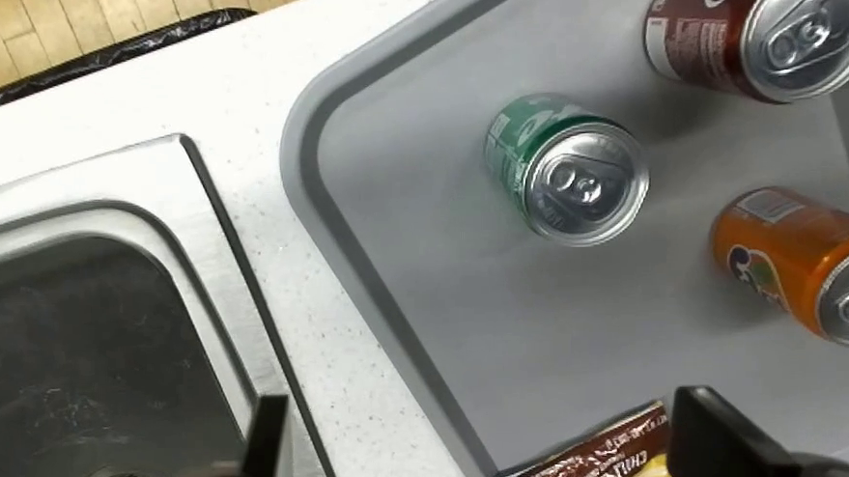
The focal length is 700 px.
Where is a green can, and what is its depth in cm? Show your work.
Position in the image: (567, 160)
Edge pixels: (534, 230), (591, 113)
Size in the image = sqrt((591 - 534)^2 + (230 - 113)^2) = 130 px
Real size ≈ 5.3 cm
Distance = focal length * real size / size in the image = 700 * 5.3 / 130 = 28.5 cm
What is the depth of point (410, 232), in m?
0.418
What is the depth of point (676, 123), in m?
0.394
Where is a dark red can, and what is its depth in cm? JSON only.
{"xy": [778, 51], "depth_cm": 28.3}
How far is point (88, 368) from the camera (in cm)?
60.2
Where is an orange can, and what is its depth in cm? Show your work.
Position in the image: (833, 266)
Edge pixels: (801, 323), (843, 212)
Size in the image = sqrt((843 - 801)^2 + (323 - 212)^2) = 119 px
Real size ≈ 5.8 cm
Distance = focal length * real size / size in the image = 700 * 5.8 / 119 = 34.1 cm
